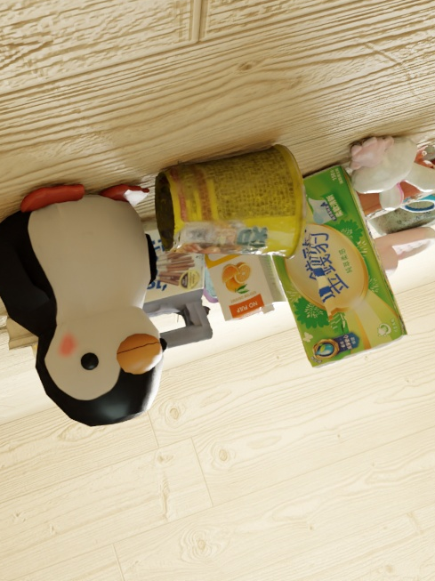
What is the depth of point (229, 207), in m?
0.63
